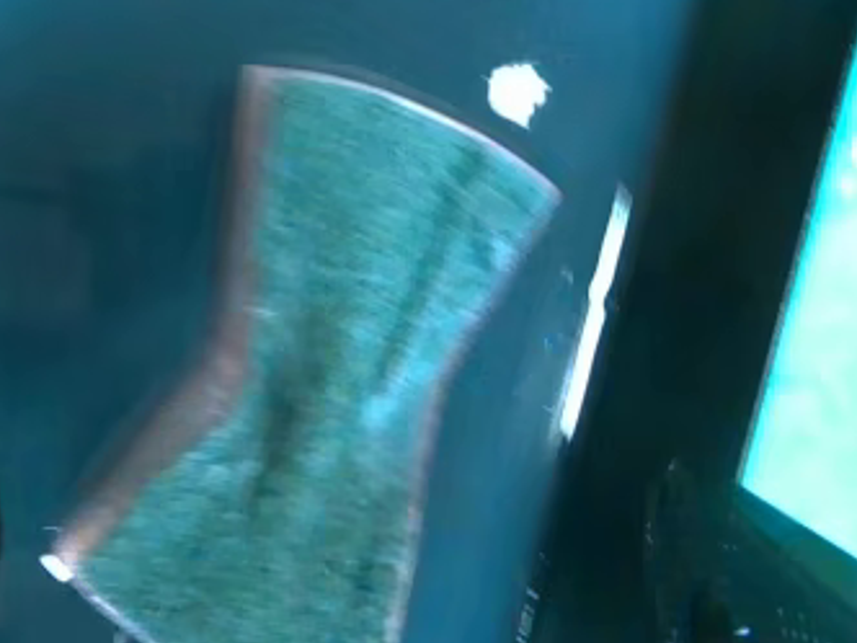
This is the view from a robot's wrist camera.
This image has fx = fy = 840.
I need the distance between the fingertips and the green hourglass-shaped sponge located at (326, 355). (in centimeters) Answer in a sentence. I estimate 4.1cm.
